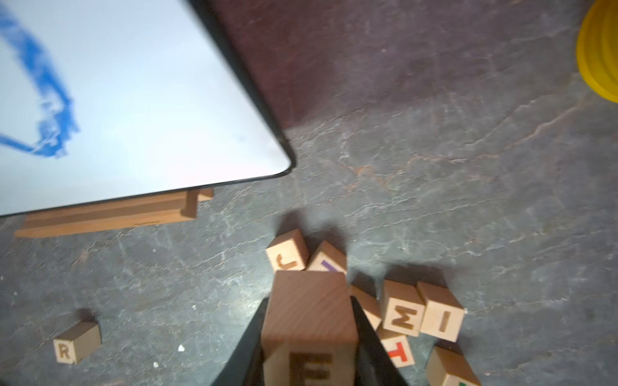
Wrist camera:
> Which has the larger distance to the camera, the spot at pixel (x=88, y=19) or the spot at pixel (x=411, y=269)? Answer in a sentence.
I think the spot at pixel (x=411, y=269).
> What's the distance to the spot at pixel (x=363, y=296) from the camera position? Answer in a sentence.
I'd estimate 21.2 centimetres.
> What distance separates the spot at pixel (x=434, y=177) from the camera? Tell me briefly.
Close to 20.0 centimetres.
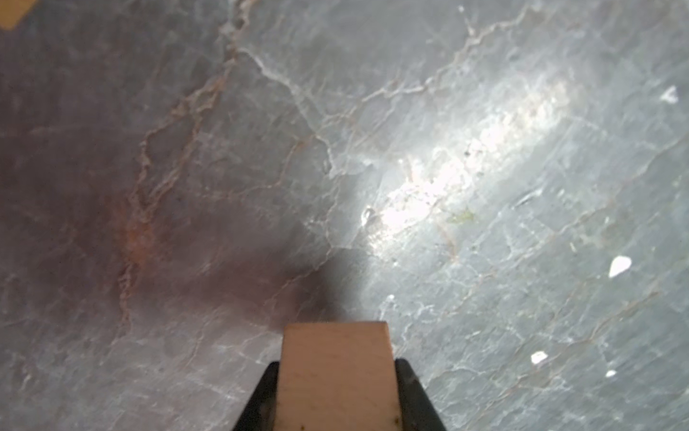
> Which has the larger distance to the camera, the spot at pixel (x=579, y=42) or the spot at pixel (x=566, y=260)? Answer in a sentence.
I think the spot at pixel (x=566, y=260).
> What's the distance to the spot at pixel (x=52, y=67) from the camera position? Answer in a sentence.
I'd estimate 7.2 centimetres.
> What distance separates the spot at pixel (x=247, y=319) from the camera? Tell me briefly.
Close to 11.5 centimetres.
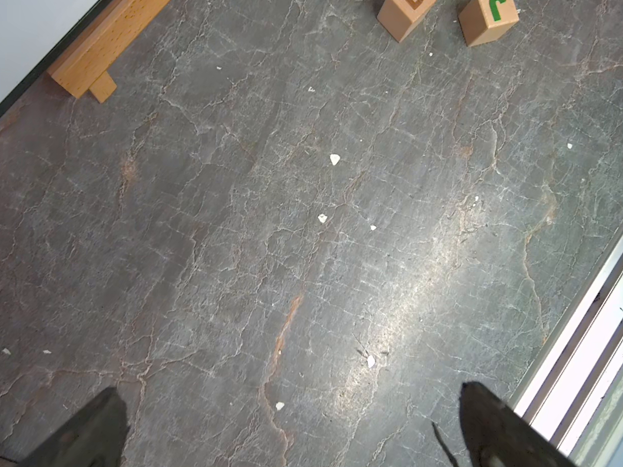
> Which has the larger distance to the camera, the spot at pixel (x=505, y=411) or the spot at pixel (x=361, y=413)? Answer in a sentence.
I think the spot at pixel (x=361, y=413).
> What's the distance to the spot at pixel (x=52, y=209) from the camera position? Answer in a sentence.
I'd estimate 25.5 centimetres.
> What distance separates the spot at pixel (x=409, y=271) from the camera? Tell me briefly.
Close to 29.5 centimetres.
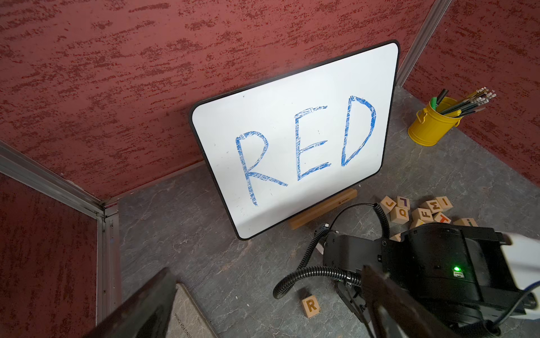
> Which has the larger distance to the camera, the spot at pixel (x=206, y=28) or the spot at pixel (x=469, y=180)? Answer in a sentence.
I think the spot at pixel (x=469, y=180).
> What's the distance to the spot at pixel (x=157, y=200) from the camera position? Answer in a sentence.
I'd estimate 54.7 centimetres.
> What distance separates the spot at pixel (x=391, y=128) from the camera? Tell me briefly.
Close to 67.4 centimetres.
